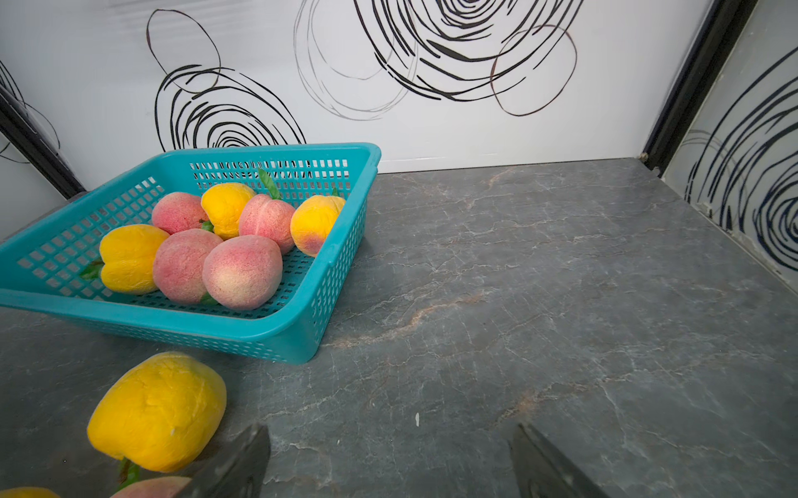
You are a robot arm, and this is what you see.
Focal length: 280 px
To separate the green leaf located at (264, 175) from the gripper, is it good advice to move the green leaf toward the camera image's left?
yes
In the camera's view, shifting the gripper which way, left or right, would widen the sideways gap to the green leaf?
right
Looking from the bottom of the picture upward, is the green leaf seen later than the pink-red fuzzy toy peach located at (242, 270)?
yes
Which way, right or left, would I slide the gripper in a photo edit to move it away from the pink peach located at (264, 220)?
right
